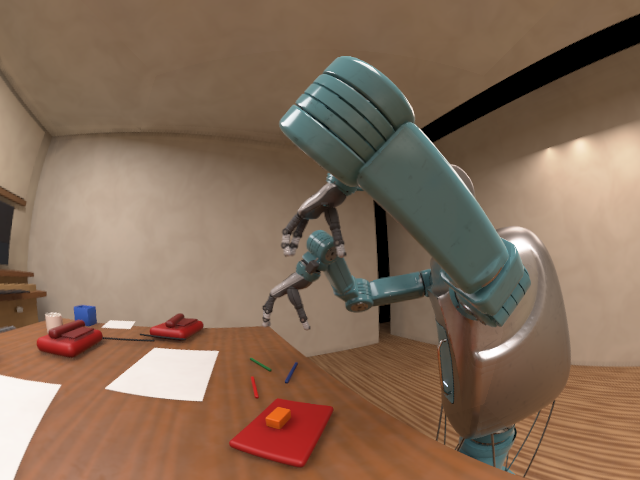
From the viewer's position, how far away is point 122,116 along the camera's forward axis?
1871 mm

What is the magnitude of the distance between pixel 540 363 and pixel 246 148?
126.81 inches

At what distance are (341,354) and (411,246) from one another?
1.828 meters

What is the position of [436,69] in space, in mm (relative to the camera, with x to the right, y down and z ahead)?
(1049, -1536, 1633)

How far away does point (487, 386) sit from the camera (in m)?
0.298

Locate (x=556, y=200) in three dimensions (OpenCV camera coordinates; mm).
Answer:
(2255, -377, 1510)

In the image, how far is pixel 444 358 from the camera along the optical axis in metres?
0.457

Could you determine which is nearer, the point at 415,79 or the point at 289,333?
the point at 415,79

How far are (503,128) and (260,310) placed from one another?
11.523 feet

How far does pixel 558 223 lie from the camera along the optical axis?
1.500 m

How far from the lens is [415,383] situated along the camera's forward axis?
1824 millimetres

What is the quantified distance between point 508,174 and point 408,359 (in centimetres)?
237.2

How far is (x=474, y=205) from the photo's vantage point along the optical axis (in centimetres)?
19.1

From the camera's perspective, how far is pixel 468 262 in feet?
0.706

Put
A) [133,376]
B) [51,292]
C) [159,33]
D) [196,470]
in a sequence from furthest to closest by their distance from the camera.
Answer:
[51,292] → [159,33] → [133,376] → [196,470]

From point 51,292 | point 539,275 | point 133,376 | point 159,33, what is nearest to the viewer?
point 539,275

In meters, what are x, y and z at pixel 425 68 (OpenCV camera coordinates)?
(0.942, -1.531, 1.647)

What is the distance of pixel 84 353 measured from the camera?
50.6cm

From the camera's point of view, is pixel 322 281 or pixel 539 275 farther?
pixel 322 281

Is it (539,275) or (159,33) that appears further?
(159,33)

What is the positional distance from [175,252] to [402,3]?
10.071ft

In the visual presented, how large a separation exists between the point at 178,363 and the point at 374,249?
3.099 m

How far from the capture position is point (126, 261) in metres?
2.075
